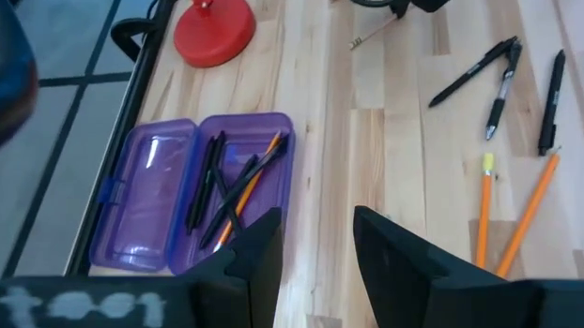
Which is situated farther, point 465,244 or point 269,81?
point 269,81

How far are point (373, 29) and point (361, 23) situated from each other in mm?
22

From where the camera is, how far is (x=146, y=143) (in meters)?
0.483

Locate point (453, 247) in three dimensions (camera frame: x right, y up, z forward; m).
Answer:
(0.173, -0.090, 0.321)

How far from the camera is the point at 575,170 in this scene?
319 millimetres

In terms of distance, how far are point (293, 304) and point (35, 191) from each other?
197.7 centimetres

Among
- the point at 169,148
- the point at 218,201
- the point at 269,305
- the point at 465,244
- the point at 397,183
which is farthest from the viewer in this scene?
the point at 169,148

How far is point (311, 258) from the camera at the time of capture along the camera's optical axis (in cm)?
35.5

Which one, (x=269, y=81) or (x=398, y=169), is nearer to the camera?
(x=398, y=169)

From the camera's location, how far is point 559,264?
0.292 meters

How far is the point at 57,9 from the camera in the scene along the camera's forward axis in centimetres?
238.5

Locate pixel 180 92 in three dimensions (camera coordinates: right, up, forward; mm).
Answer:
(-187, 121, 511)

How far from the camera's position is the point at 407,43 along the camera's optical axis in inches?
17.05

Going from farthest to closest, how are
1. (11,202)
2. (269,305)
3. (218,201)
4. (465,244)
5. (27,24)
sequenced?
(27,24)
(11,202)
(218,201)
(465,244)
(269,305)

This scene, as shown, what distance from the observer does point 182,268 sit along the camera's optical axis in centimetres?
37.8

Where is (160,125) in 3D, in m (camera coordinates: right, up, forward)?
(-0.204, 0.060, 0.469)

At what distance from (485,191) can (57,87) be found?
2.486m

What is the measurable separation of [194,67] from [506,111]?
46.6cm

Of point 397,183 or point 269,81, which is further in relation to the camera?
point 269,81

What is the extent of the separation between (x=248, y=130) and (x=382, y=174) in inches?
7.69

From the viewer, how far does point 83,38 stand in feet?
7.049

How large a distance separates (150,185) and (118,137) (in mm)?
107

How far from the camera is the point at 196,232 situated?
1.310 feet
